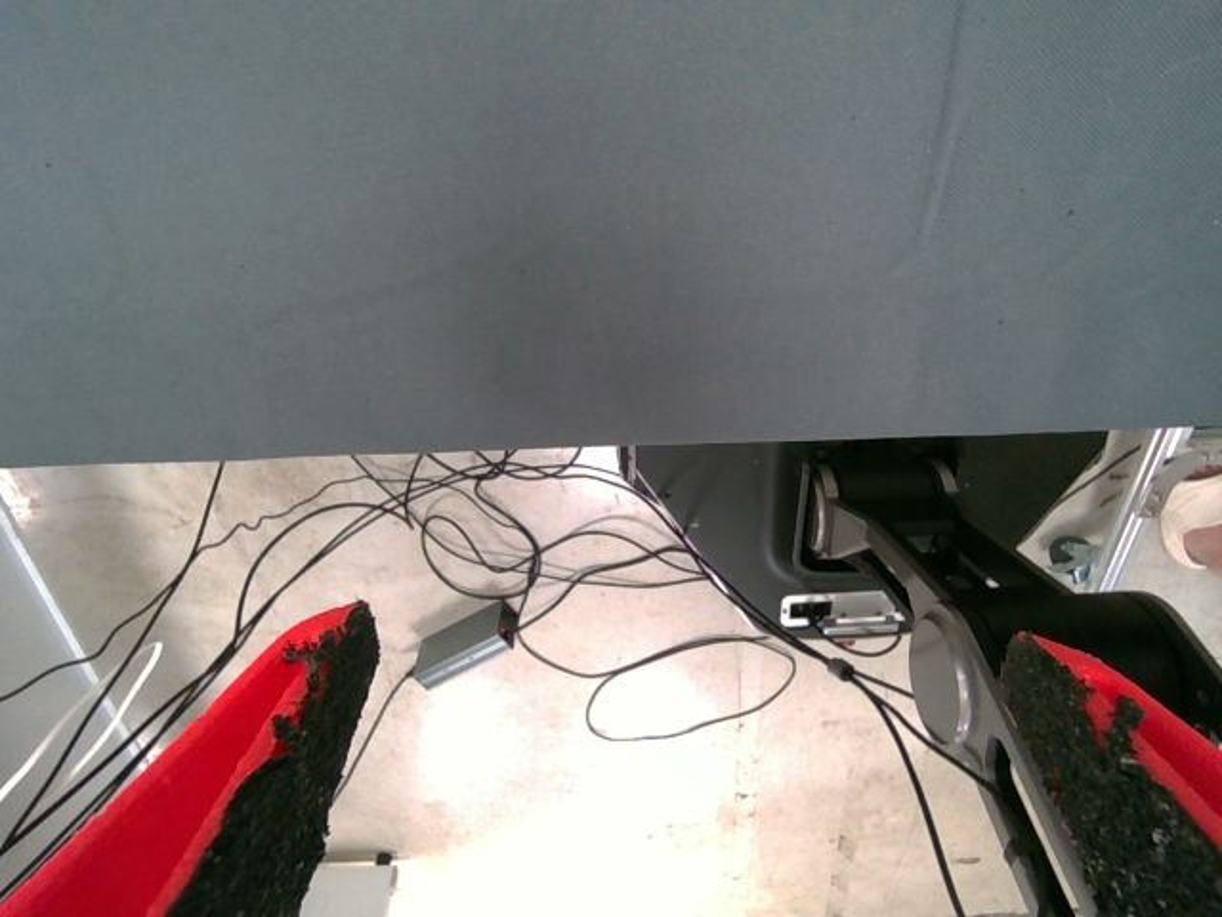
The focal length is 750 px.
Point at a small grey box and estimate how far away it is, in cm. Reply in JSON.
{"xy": [478, 639], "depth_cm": 137.4}
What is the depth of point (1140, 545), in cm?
132.1
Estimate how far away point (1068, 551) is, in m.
1.32
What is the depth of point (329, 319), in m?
0.24
